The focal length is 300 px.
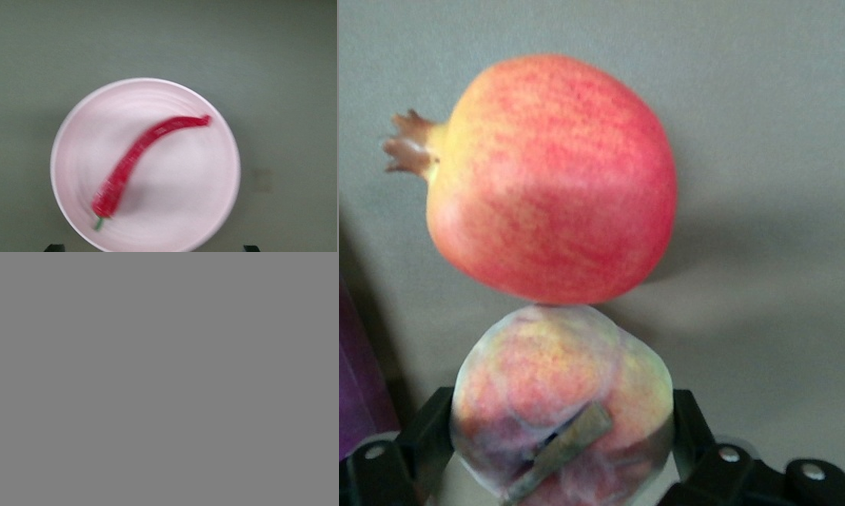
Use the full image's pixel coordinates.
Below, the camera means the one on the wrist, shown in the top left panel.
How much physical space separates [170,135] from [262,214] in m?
0.146

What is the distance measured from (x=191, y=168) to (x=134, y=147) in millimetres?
69

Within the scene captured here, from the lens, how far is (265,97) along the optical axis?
1.117ft

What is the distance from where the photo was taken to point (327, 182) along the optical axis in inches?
13.79

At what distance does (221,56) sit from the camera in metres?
0.336

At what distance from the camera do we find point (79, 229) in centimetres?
31.7

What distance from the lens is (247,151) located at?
34.4 cm

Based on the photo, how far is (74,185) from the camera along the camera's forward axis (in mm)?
322

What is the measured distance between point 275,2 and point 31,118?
30.0 cm

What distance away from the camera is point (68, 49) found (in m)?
0.329

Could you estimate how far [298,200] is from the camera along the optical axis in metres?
0.350

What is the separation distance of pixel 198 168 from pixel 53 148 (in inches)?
6.47

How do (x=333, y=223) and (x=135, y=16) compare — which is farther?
(x=333, y=223)

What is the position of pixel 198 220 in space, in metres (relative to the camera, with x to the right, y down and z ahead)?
(0.034, 0.108, 0.335)

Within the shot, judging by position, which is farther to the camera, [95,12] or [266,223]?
[266,223]

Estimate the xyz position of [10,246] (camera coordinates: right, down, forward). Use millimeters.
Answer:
(-182, 140, 341)
